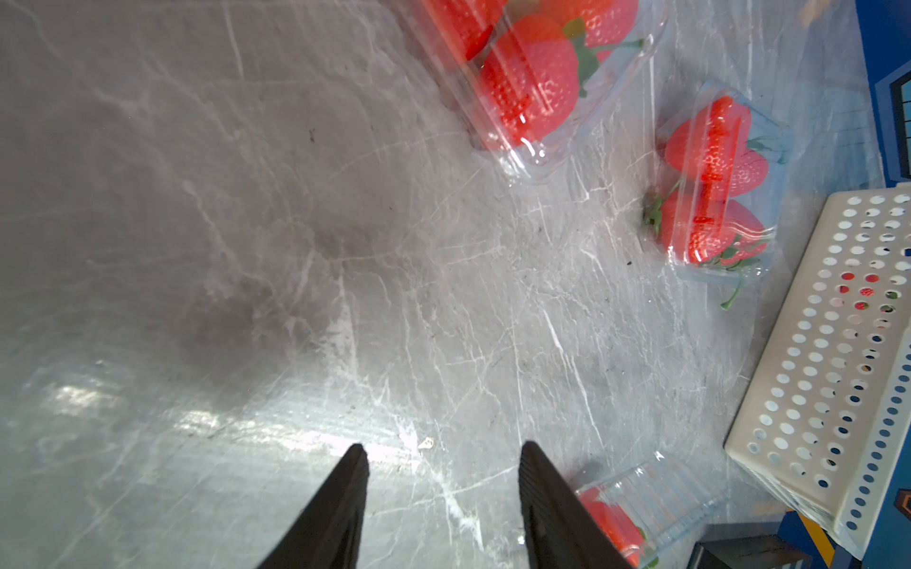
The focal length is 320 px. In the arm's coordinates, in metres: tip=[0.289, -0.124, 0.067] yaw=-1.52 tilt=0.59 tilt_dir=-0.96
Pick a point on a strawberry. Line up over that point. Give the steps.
Strawberry: at (529, 72)
Going straight down, the gripper lands at: (387, 383)
Error right in the image ≈ 0.039 m
Error up in the image ≈ 0.112 m
Image right, in the arm's axes = (cos(yaw), sin(yaw)) = (cos(-1.52), sin(-1.52)) = (0.051, -0.999)
Image up, in the arm's axes = (-sin(yaw), cos(yaw)) = (0.999, 0.051)
Move = error right × image right + error up × image up = 0.039 × (0.051, -0.999) + 0.112 × (0.999, 0.051) = (0.114, -0.033) m
Goal = tip + move = (0.289, -0.124) + (0.114, -0.033) = (0.403, -0.157) m
Length of the move = √(0.114² + (-0.033)²) = 0.119 m
Already lined up (within 0.02 m)? 0.119 ≥ 0.02, so no
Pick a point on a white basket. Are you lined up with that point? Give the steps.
White basket: at (821, 423)
Going straight down, the gripper lands at: (387, 383)
Error right in the image ≈ 0.393 m
Error up in the image ≈ -0.107 m
Image right, in the arm's axes = (cos(yaw), sin(yaw)) = (cos(-1.52), sin(-1.52)) = (0.051, -0.999)
Image up, in the arm's axes = (-sin(yaw), cos(yaw)) = (0.999, 0.051)
Move = error right × image right + error up × image up = 0.393 × (0.051, -0.999) + (-0.107) × (0.999, 0.051) = (-0.087, -0.398) m
Goal = tip + move = (0.289, -0.124) + (-0.087, -0.398) = (0.202, -0.522) m
Length of the move = √((-0.087)² + (-0.398)²) = 0.407 m
Lined up (within 0.02 m)? 0.407 ≥ 0.02, so no
